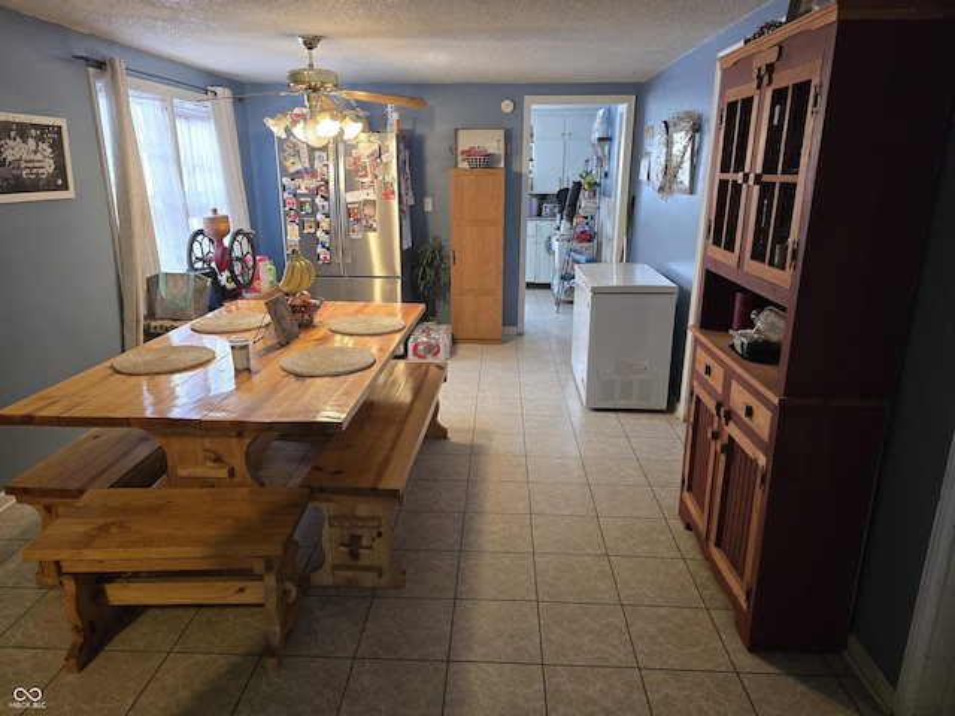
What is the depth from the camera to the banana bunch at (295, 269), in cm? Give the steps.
Edge pixels: (296, 249), (296, 293)
True span across the line of sight ≈ 20.3 cm
Span in the image = 293 - 249 = 44 px
Focal length ≈ 620 px
Distance = focal length * true span / span in the image = 620 * 20.3 / 44 = 286.0 cm
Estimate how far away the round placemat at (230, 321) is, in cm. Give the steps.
Edge pixels: (190, 325), (270, 320)
True span across the line of sight ≈ 39.3 cm
Span in the image = sqrt((270 - 190)^2 + (325 - 320)^2) = 80 px
Distance = focal length * true span / span in the image = 620 * 39.3 / 80 = 304.6 cm
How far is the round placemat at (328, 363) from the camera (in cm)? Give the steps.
Edge pixels: (280, 361), (375, 361)
True span across the line of sight ≈ 37.2 cm
Span in the image = 375 - 280 = 95 px
Distance = focal length * true span / span in the image = 620 * 37.2 / 95 = 242.8 cm
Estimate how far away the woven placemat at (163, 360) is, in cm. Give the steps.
Edge pixels: (111, 364), (215, 355)
True span across the line of sight ≈ 41.1 cm
Span in the image = sqrt((215 - 111)^2 + (364 - 355)^2) = 104 px
Distance = focal length * true span / span in the image = 620 * 41.1 / 104 = 245.0 cm
